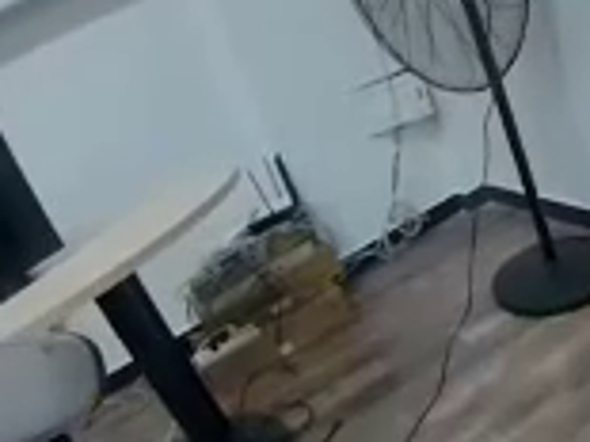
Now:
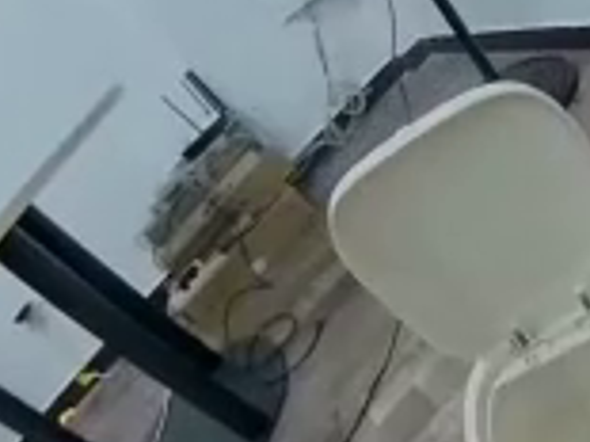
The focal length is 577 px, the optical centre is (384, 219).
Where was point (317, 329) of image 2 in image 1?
[333, 428]
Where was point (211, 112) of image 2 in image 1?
[284, 197]
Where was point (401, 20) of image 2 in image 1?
[476, 167]
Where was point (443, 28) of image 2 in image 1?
[513, 185]
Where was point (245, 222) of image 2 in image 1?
[285, 305]
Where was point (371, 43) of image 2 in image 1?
[442, 177]
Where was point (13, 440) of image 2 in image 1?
out of view
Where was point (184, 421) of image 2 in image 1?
out of view
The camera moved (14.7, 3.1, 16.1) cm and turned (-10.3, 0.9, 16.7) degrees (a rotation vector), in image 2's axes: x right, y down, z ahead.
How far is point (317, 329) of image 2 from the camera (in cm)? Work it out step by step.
Same point in image 1: (333, 428)
Lens distortion: small
With the camera's turn undone = (333, 428) rotated by (10.3, -0.9, -16.7) degrees = (371, 325)
Parallax in x = 371 - 317 = 54 px
Pixels from centre = 371 - 384 = -13 px
Depth = (focal length * move right - pixels from centre * move ahead) / parallax = (577 * 14.7 - (-13) * 16.1) / 54 = (8481.9 - (-209.3)) / 54 = 8691.2 / 54 = 160.9 cm
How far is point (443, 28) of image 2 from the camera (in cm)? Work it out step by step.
Same point in image 1: (513, 185)
Lens distortion: too large to triangulate
Depth ~ 234.0 cm
